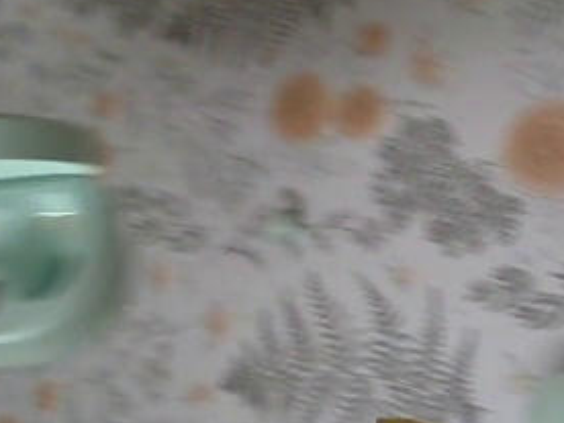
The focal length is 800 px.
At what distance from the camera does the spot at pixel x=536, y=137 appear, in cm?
Approximately 35.5 centimeters.
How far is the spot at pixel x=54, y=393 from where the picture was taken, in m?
0.554 meters.
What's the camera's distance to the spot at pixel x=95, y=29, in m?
I'd say 0.578 meters.
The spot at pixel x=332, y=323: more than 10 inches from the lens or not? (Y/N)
Y
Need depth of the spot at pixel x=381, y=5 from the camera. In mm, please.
It's roughly 418 millimeters from the lens.
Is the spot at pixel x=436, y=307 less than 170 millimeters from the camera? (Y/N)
N
